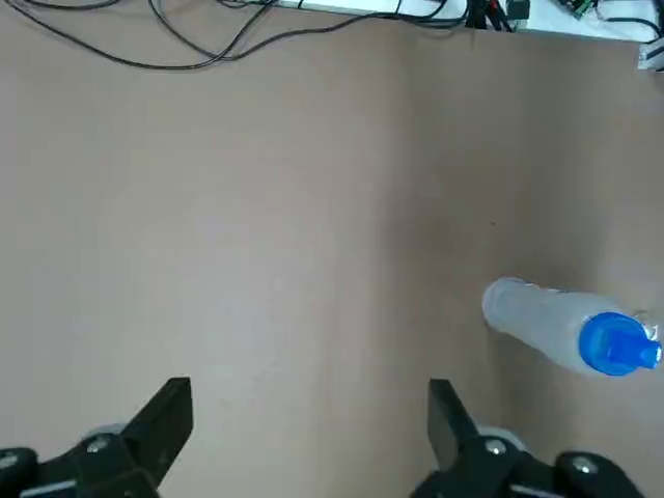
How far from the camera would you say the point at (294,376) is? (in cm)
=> 64 cm from the camera.
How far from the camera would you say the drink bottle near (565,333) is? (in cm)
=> 43 cm from the camera.
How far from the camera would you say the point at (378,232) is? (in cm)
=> 63 cm from the camera.
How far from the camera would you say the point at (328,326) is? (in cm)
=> 63 cm from the camera.
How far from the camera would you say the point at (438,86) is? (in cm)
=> 62 cm from the camera.
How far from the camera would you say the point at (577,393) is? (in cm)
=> 65 cm from the camera.
